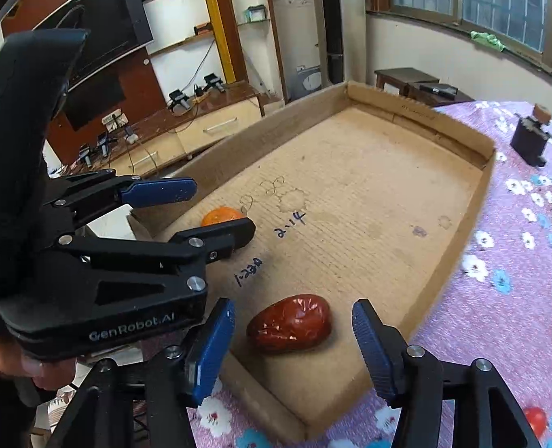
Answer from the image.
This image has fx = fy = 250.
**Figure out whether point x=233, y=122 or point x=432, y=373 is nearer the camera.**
point x=432, y=373

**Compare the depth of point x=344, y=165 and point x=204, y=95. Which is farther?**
point x=204, y=95

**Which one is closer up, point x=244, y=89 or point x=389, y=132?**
point x=389, y=132

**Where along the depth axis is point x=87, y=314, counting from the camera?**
approx. 2.2 inches

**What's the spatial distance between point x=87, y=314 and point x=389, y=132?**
approx. 11.8 inches

